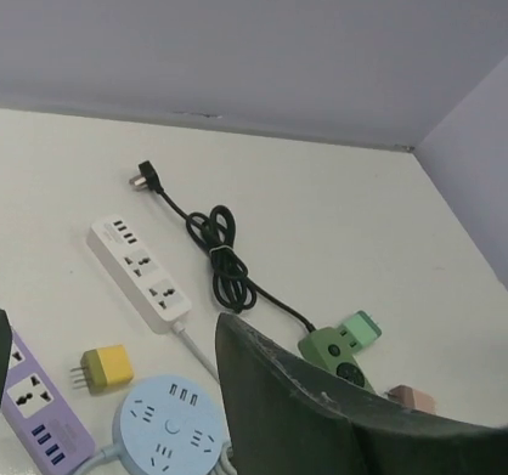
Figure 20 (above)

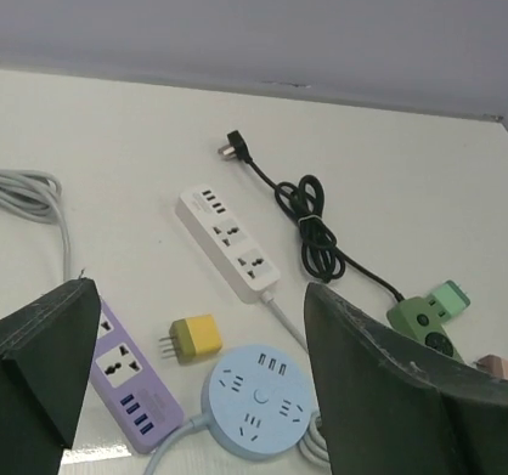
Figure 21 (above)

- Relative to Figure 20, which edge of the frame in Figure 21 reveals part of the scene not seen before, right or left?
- left
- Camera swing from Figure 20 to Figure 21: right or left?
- left
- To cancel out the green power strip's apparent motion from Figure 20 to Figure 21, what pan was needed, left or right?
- right
